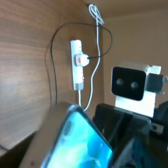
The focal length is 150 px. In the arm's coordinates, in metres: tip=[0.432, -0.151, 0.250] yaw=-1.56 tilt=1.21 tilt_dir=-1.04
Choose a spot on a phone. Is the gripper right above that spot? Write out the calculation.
Phone: at (79, 139)
Where the gripper would land: (88, 138)
Error right in the picture ~ -0.018 m
Error up in the picture ~ 0.004 m
Picture right, in the arm's axes = (cos(yaw), sin(yaw)) = (cos(-1.56), sin(-1.56)) = (0.011, -1.000)
Picture up, in the arm's axes = (-sin(yaw), cos(yaw)) = (1.000, 0.011)
Move = error right * picture right + error up * picture up = -0.018 * (0.011, -1.000) + 0.004 * (1.000, 0.011) = (0.004, 0.018) m
New position = tip + move = (0.432, -0.151) + (0.004, 0.018) = (0.436, -0.133) m
Distance to move = sqrt(0.004**2 + 0.018**2) = 0.018 m
Lined up (within 0.02 m)? 0.018 < 0.02, so yes
